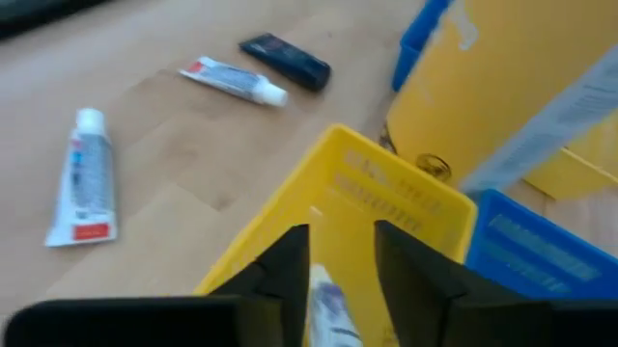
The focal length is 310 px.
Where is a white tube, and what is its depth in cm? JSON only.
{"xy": [237, 81], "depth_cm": 28.4}
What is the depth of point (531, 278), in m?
0.24
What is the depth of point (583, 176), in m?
0.27
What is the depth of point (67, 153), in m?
0.23
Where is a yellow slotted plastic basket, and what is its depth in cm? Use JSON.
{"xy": [352, 186], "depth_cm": 24.5}
